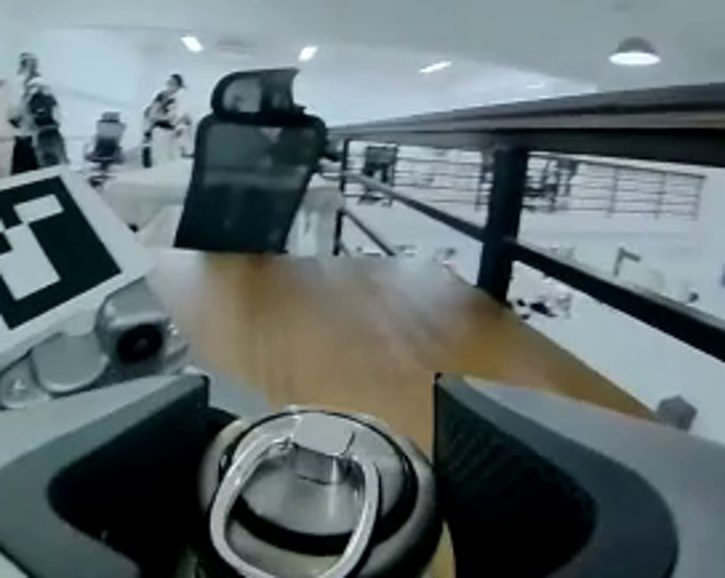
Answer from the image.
pixel (209,11) vs pixel (491,43) farther - pixel (491,43)
nearer the camera, pixel (286,371) or pixel (574,270) - pixel (286,371)
pixel (233,355) / pixel (265,94) distance - 94cm
closer one (pixel (265,94), pixel (233,355)) - pixel (233,355)
